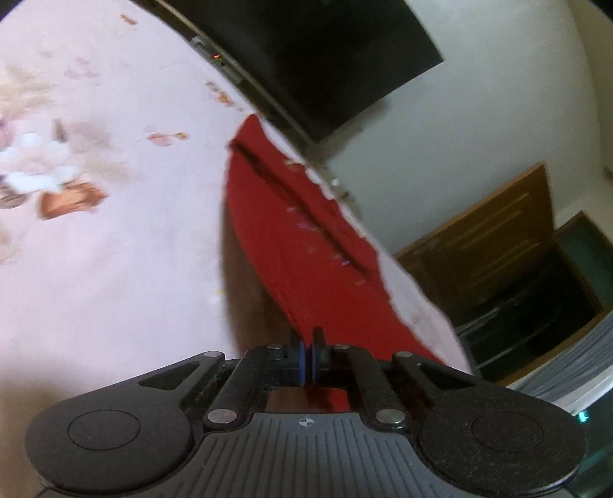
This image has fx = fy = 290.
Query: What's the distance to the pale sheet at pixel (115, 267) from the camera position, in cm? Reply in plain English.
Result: Measured from the camera, the pale sheet at pixel (115, 267) is 13.4 centimeters away.
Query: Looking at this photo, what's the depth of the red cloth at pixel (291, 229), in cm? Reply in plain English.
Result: The estimated depth of the red cloth at pixel (291, 229) from the camera is 36.0 centimeters.
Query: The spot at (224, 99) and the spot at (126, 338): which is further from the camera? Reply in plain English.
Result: Between the spot at (224, 99) and the spot at (126, 338), the more distant from the lens is the spot at (224, 99).
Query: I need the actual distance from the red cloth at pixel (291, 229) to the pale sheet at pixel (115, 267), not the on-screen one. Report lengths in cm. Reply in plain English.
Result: The actual distance between the red cloth at pixel (291, 229) and the pale sheet at pixel (115, 267) is close to 24.7 centimeters.
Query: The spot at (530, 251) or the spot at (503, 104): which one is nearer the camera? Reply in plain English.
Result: Between the spot at (530, 251) and the spot at (503, 104), the one that comes first in depth is the spot at (503, 104).
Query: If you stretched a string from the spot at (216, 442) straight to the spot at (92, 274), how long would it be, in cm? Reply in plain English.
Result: Between the spot at (216, 442) and the spot at (92, 274), the distance is 11.9 centimeters.
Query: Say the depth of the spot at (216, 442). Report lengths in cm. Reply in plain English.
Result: From the lens, the spot at (216, 442) is about 5.0 centimeters away.
